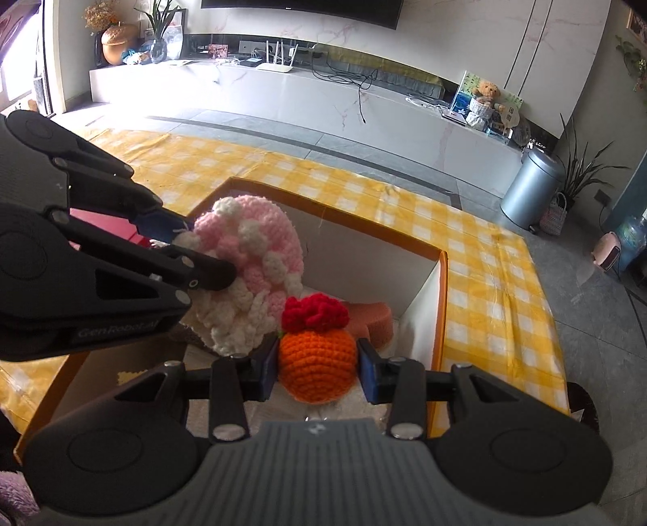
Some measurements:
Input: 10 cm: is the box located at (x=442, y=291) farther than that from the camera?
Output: yep
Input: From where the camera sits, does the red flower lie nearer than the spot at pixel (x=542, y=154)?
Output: yep
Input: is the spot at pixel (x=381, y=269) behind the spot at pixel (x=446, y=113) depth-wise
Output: nope
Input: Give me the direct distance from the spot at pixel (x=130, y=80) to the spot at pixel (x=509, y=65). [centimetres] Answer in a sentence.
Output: The spot at pixel (x=509, y=65) lies at a distance from the spot at pixel (x=130, y=80) of about 238.5 cm.
